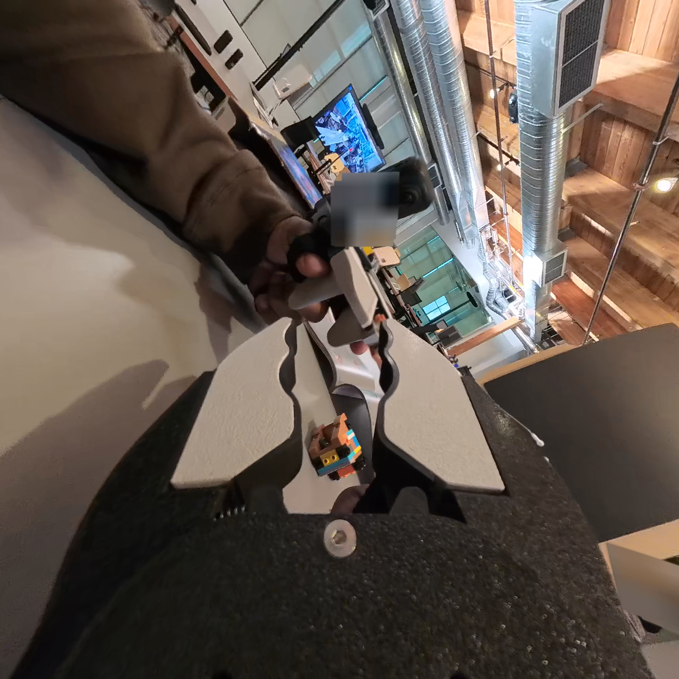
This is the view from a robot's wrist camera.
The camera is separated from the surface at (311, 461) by 24.9 centimeters.
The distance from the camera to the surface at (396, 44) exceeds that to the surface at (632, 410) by 422.7 centimeters.
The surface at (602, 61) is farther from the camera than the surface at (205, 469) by 242.9 centimeters.
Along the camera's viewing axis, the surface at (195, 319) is 21.8 centimeters out.
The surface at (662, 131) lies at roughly 194.0 centimeters from the camera.
